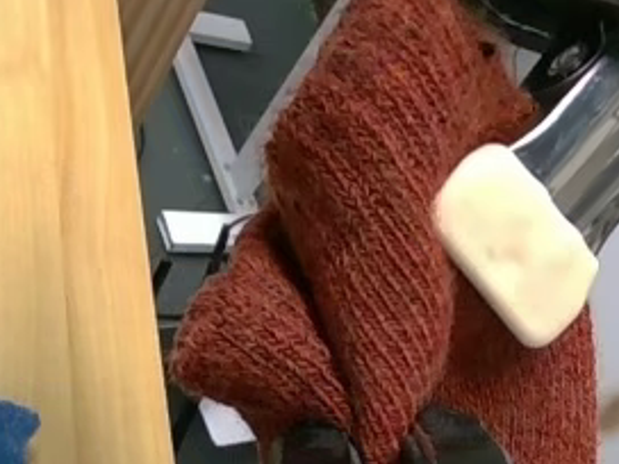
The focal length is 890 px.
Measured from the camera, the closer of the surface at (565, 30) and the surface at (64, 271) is the surface at (565, 30).
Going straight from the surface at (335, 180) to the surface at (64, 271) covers 0.24m.
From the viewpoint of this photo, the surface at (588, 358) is 0.11m away.
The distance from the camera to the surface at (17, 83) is 0.36m.
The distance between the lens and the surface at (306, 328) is 0.09m.
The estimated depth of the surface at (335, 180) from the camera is 0.09m.
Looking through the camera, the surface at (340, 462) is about 0.08m away.
